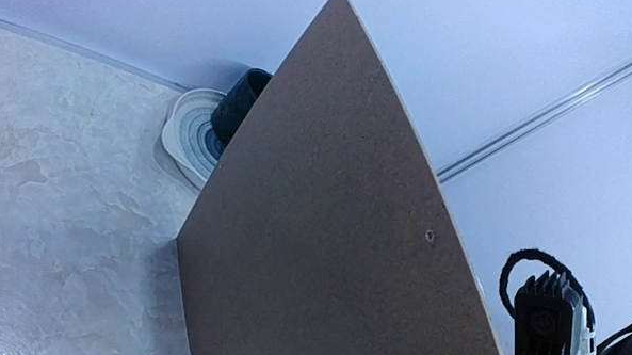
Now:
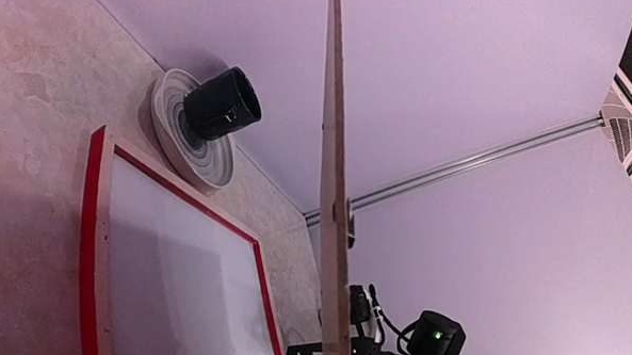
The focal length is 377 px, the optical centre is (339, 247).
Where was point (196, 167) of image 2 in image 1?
hidden
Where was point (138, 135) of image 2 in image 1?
[156, 175]
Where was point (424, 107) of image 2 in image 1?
[495, 50]
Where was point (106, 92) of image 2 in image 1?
[110, 144]
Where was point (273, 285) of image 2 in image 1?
hidden
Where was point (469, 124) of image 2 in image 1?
[555, 58]
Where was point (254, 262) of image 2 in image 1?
hidden
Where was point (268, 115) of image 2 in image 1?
hidden
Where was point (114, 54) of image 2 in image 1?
[116, 102]
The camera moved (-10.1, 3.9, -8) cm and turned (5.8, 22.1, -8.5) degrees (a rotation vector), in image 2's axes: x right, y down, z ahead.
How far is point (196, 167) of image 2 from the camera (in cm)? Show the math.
Match in image 1: hidden, so can't triangulate
Estimated depth ≈ 46.8 cm
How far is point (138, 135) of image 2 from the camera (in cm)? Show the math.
Match in image 1: (156, 175)
Lens distortion: too large to triangulate
Estimated depth ≈ 37.0 cm
